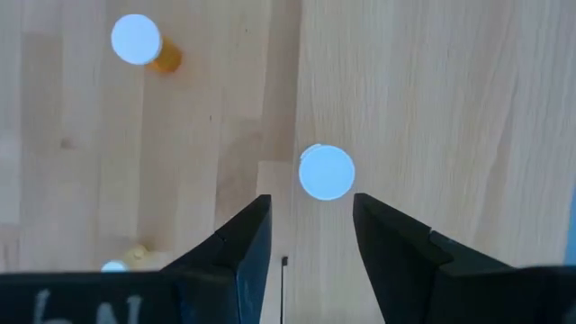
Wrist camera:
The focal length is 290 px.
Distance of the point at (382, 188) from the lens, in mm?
Approx. 198 mm

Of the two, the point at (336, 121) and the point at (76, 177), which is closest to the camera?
The point at (336, 121)

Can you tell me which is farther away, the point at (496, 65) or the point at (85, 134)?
The point at (85, 134)

